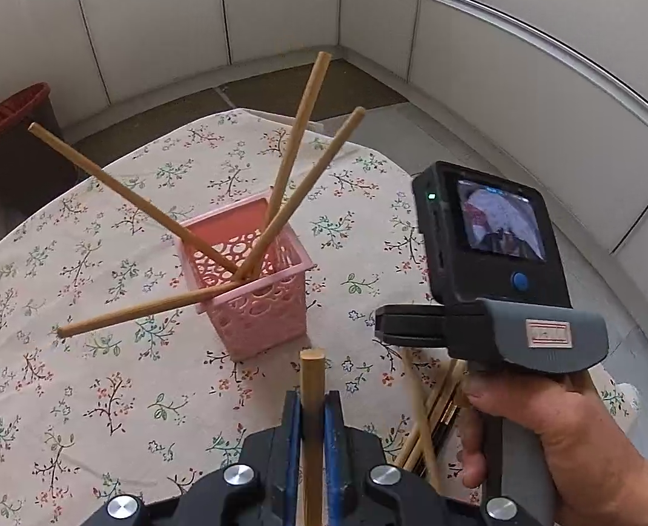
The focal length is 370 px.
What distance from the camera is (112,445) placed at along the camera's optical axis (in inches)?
9.56

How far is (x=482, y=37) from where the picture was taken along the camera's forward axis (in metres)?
0.698

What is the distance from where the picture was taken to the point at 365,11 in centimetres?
100.3

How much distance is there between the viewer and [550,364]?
0.414ft

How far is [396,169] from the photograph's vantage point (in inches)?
17.97

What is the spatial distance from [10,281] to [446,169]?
0.478 m

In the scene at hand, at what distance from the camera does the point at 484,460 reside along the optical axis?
0.499ft

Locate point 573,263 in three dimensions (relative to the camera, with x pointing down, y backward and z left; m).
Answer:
(-0.019, -0.720, -0.572)

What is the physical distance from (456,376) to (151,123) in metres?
1.103

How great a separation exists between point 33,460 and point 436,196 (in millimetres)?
380

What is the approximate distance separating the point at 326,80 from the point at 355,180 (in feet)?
2.979

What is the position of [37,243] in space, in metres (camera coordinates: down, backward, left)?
(-0.038, -0.371, 0.359)

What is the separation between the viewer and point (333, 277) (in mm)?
349

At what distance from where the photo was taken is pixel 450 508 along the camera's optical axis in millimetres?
66

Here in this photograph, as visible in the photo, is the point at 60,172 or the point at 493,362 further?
the point at 60,172

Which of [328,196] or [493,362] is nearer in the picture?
[493,362]
